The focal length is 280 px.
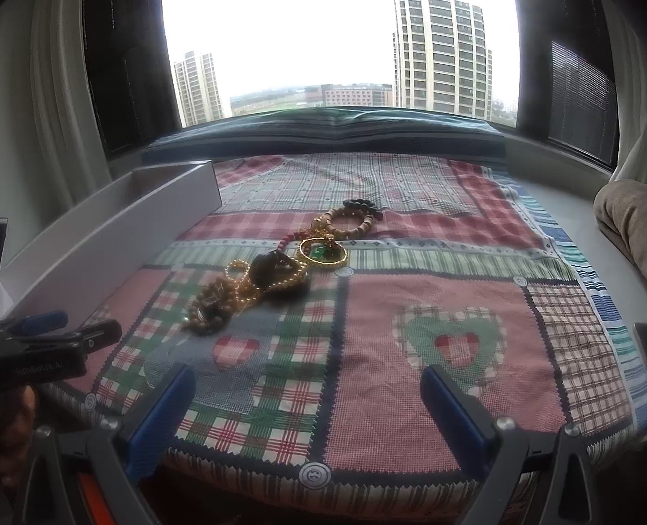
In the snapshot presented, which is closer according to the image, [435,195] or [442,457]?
[442,457]

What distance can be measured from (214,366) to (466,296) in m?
0.282

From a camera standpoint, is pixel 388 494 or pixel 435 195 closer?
pixel 388 494

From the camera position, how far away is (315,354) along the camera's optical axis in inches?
9.50

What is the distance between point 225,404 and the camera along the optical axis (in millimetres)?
202

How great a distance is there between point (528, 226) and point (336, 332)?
1.421ft

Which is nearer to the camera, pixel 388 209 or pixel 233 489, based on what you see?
pixel 233 489

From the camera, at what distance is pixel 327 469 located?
0.510ft

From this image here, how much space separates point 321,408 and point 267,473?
0.070 meters

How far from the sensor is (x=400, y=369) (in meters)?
0.223

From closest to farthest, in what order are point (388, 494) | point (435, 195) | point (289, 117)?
point (388, 494) → point (435, 195) → point (289, 117)

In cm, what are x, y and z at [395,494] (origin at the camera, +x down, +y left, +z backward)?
(16.3, -5.5, -13.8)

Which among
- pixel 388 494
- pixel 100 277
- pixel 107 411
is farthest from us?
pixel 100 277

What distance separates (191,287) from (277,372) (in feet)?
0.588

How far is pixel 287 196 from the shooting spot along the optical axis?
52.7 cm

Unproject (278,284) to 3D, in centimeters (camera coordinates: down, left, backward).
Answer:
(2.4, 4.9, -29.6)

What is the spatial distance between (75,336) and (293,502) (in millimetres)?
198

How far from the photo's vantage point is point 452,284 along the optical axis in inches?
12.08

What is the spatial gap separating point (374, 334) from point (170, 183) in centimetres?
39.3

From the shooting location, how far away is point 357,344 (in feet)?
0.813

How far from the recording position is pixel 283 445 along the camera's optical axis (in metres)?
0.173

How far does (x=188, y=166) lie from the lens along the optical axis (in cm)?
48.0

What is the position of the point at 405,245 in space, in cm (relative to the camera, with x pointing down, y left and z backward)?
(-2.4, -11.4, -37.2)
